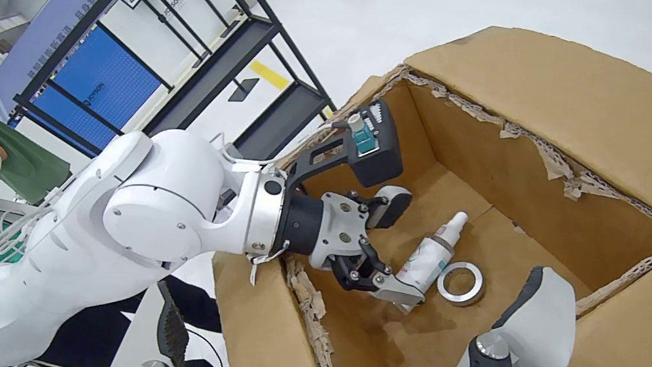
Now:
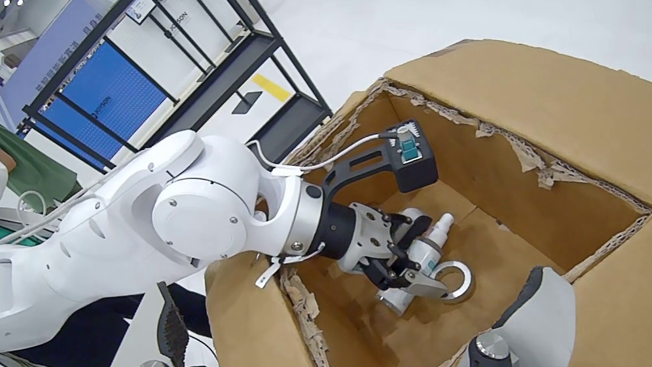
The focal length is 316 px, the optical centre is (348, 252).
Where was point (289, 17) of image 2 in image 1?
[287, 1]
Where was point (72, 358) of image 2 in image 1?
[72, 352]
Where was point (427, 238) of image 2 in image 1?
[439, 237]
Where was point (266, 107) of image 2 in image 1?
[263, 95]
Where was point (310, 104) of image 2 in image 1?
[309, 93]
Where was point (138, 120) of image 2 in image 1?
[132, 107]
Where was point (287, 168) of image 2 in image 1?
moved
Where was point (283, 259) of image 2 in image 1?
moved
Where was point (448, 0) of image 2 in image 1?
out of view
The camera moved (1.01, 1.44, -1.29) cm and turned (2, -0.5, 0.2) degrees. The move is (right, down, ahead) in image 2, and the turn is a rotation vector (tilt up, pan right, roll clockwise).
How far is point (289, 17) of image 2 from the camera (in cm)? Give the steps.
Match in image 1: (287, 1)
Lens distortion: too large to triangulate
Depth by eye ≈ 321.2 cm
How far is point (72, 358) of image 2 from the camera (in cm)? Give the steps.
Match in image 1: (72, 352)
Lens distortion: too large to triangulate
Depth by eye ≈ 67.0 cm
